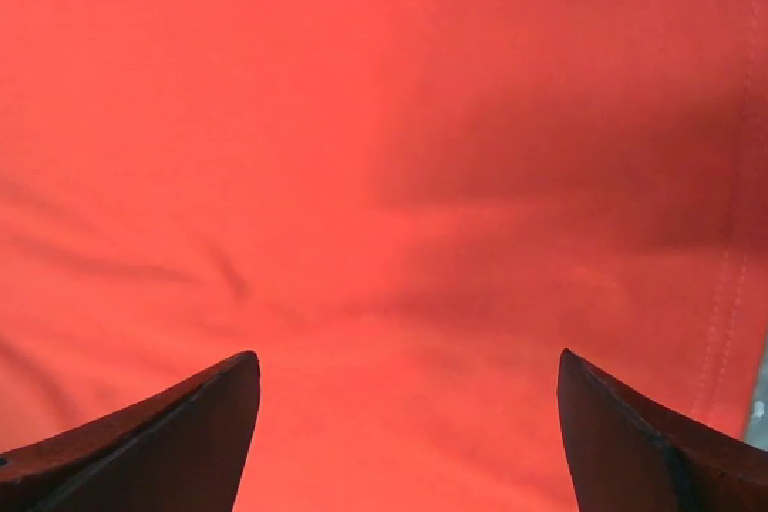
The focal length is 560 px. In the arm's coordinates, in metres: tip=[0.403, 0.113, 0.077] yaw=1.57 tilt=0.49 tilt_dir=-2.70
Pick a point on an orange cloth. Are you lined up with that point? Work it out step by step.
Orange cloth: pixel (393, 177)
Going straight down, the gripper lands at: (451, 275)
Offset right in the image ≈ -0.021 m
Offset up in the image ≈ 0.036 m
Image right, in the arm's axes = (cos(yaw), sin(yaw)) = (cos(1.57), sin(1.57)) = (0.001, 1.000)
Image up, in the arm's axes = (-sin(yaw), cos(yaw)) = (-1.000, 0.001)
Move = offset right × image right + offset up × image up = -0.021 × (0.001, 1.000) + 0.036 × (-1.000, 0.001) = (-0.036, -0.021) m
New position = tip + move = (0.403, 0.113) + (-0.036, -0.021) = (0.367, 0.092) m
Distance to move = √((-0.036)² + (-0.021)²) = 0.042 m
Lined up (within 0.02 m)? 0.042 ≥ 0.02, so no
